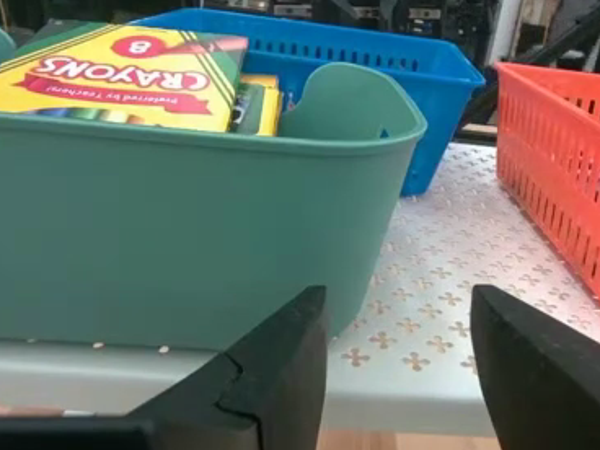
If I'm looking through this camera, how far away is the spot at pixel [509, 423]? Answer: 84 mm.
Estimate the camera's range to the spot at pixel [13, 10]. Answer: Close to 4960 mm.
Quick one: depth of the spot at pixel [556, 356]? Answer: The camera is 70 mm from the spot at pixel [556, 356].
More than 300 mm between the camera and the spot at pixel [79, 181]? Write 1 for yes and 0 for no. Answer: 0
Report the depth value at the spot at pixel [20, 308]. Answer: The depth is 149 mm.
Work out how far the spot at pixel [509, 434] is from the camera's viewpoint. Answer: Depth: 85 mm.
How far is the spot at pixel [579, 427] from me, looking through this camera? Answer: Depth: 63 mm.
